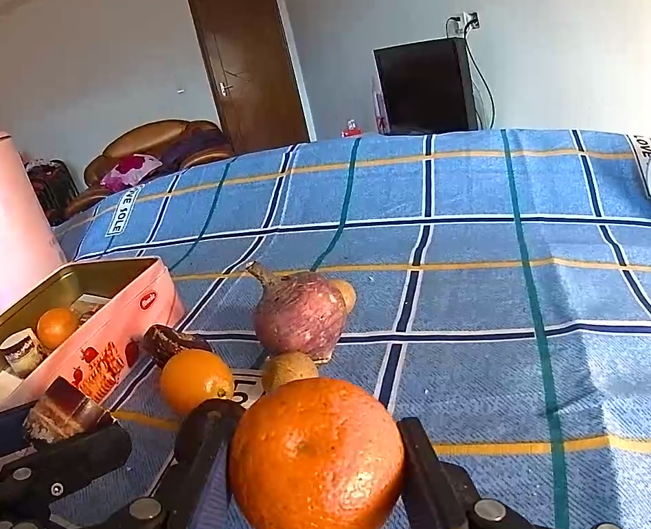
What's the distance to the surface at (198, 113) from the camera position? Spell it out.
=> four hundred seven centimetres
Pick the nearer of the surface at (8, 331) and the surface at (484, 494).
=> the surface at (484, 494)
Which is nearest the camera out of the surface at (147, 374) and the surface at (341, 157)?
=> the surface at (147, 374)
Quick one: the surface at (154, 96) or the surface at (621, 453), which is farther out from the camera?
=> the surface at (154, 96)
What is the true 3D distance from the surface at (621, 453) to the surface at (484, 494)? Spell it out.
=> six centimetres
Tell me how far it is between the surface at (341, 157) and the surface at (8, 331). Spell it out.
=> thirty-six centimetres
